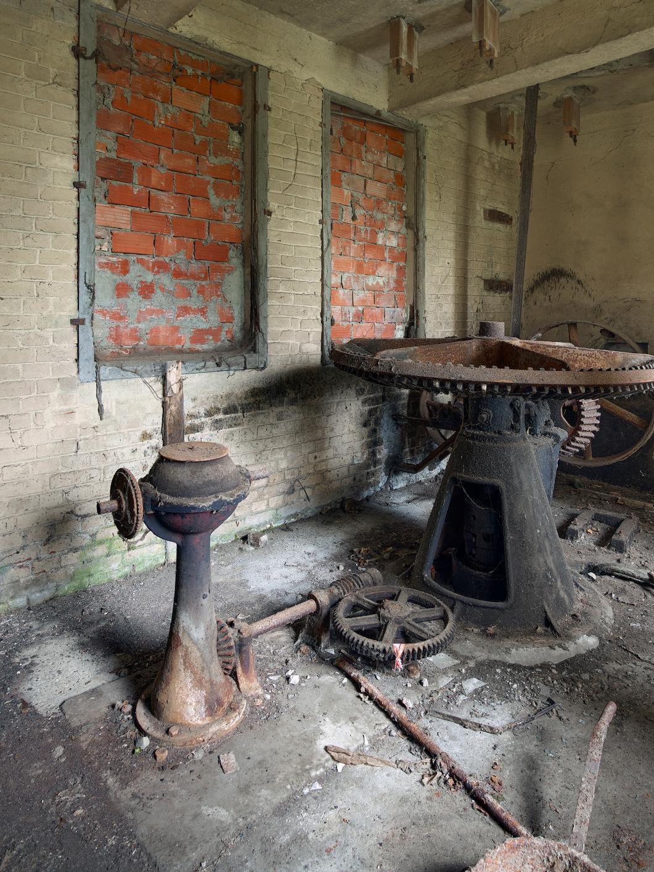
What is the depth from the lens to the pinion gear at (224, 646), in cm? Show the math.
Edges: (224, 621), (225, 672)
True span across the line of sight ≈ 19.1 cm
Span in the image = √((225 − 224)² + (672 − 621)²) = 51 px
Focal length ≈ 560 px
Distance = focal length × true span / span in the image = 560 × 19.1 / 51 = 209.7 cm
